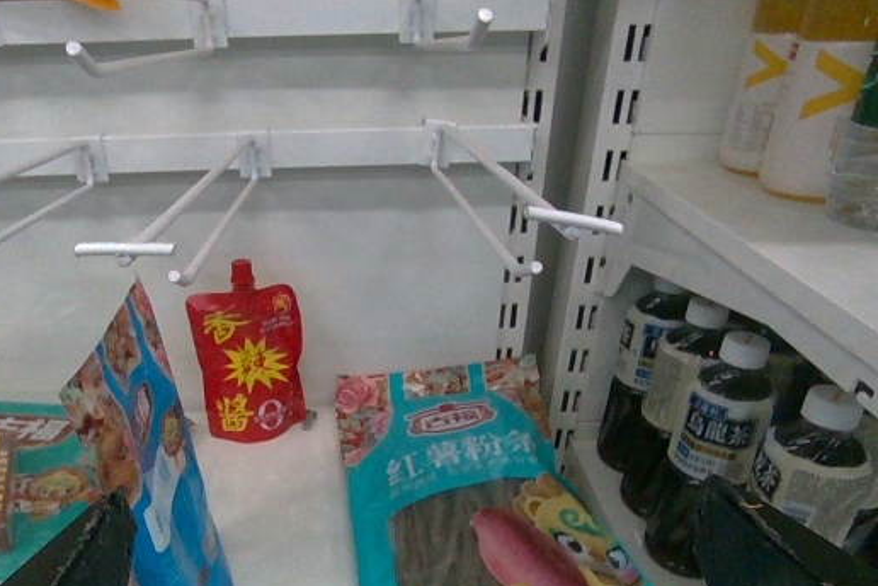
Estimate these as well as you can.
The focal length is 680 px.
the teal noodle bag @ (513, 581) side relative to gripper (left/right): Right
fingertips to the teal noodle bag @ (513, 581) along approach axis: 23.0 cm
